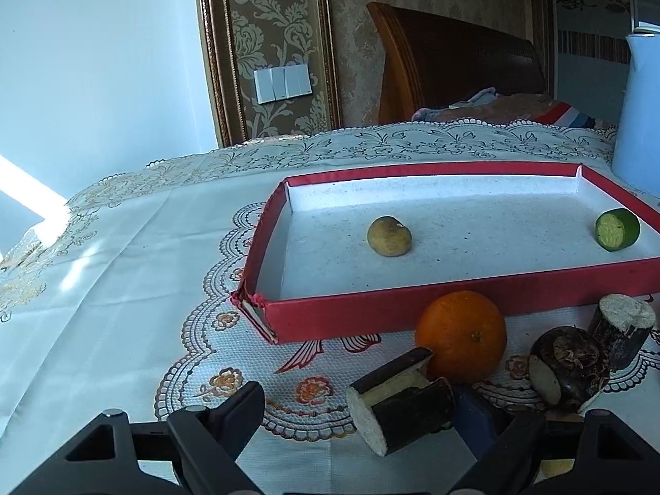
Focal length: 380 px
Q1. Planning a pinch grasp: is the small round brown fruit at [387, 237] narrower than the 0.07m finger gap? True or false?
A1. True

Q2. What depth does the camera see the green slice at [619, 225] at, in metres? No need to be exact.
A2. It's roughly 0.24m from the lens.

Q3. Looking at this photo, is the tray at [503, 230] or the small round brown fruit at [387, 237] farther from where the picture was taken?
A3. It's the tray.

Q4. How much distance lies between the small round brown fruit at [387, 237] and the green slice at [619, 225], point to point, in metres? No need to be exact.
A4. Estimated: 0.18m.

